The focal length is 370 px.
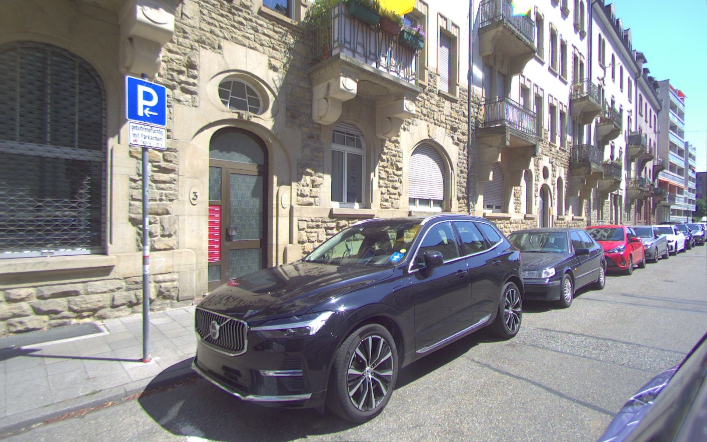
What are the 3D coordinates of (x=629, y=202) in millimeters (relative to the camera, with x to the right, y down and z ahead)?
(24358, -1171, 31691)

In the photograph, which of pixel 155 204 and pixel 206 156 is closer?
pixel 155 204

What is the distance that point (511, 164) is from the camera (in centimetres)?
1493

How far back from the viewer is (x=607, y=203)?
2616 centimetres

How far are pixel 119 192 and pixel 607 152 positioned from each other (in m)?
30.4

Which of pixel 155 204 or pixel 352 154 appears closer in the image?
pixel 155 204

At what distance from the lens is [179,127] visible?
19.6 feet

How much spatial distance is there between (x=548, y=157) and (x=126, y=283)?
1838cm

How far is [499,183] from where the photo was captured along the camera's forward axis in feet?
47.7

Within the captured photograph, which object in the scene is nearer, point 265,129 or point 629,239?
point 265,129

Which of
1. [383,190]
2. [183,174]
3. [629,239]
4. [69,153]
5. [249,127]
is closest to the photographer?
[69,153]

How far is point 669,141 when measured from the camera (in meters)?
49.8

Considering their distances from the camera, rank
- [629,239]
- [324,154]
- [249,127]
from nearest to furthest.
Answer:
[249,127]
[324,154]
[629,239]

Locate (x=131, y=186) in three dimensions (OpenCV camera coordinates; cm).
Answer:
(-328, -44, 552)

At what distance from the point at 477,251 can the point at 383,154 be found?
5.27 meters

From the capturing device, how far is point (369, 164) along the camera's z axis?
9277mm

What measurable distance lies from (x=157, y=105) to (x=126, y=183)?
2037 millimetres

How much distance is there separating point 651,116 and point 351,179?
1806 inches

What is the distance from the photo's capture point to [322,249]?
4.65 meters

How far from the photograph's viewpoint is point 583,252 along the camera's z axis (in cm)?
725

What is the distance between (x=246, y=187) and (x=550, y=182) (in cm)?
1625

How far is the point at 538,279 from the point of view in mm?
6376

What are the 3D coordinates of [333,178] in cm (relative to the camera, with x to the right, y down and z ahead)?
(-39, -93, 913)
